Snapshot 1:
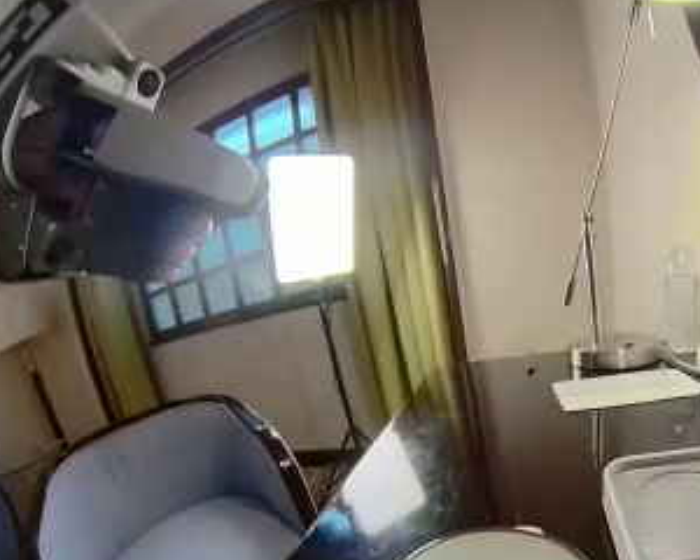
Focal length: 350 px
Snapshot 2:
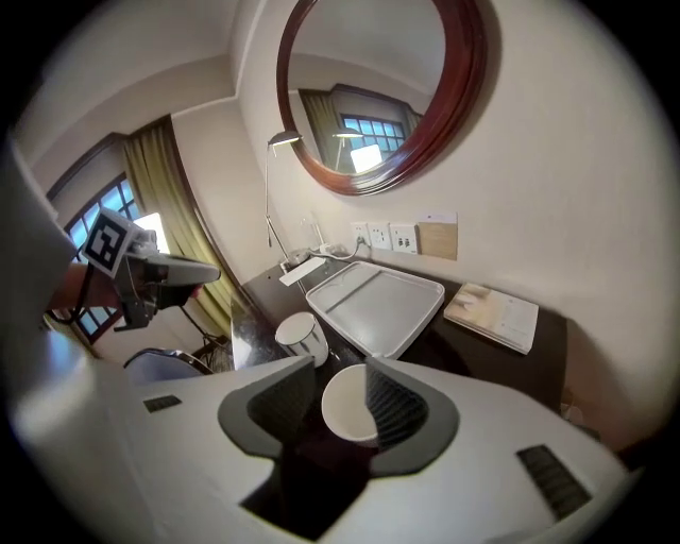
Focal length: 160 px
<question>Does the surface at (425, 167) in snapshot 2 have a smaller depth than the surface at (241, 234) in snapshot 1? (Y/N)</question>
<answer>Y.</answer>
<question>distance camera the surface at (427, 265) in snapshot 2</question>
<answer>Roughly 42.2cm.</answer>
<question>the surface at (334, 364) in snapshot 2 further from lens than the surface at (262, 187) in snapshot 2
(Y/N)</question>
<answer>N.</answer>
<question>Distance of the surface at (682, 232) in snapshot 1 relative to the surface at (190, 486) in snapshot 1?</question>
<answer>Roughly 156.7cm.</answer>
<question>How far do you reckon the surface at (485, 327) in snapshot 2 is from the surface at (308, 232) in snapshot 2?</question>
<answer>Roughly 84.2cm.</answer>
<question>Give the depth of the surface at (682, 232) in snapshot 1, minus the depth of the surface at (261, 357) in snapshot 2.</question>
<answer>20.7cm.</answer>
